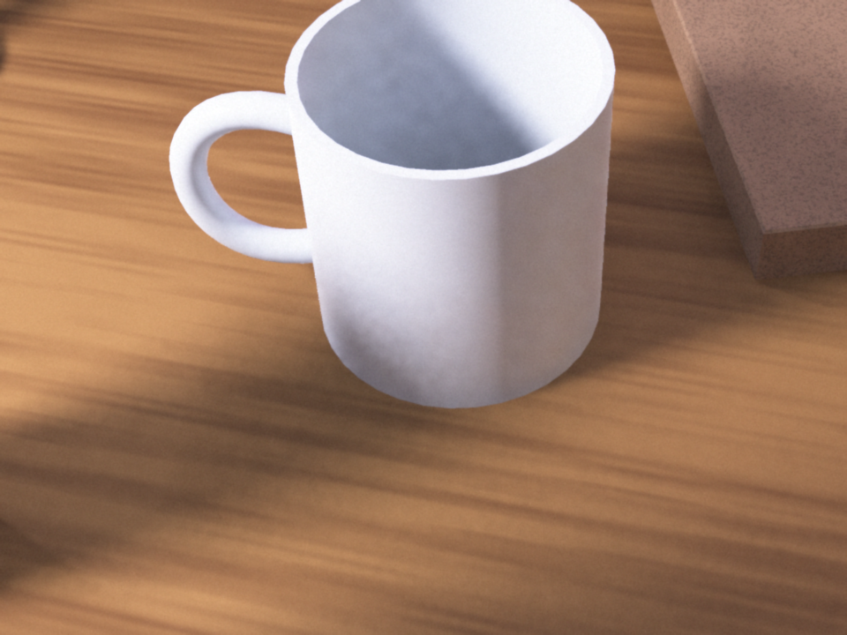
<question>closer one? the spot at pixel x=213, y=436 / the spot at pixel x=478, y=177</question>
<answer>spot at pixel x=478, y=177</answer>
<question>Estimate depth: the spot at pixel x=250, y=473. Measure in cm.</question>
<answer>37.0</answer>
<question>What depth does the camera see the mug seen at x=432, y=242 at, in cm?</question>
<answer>33.4</answer>
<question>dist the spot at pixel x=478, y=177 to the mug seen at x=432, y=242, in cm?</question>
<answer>2.3</answer>
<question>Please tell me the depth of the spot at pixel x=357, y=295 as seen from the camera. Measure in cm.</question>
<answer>36.1</answer>
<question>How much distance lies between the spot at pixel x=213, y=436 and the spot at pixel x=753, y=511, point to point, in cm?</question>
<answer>14.5</answer>
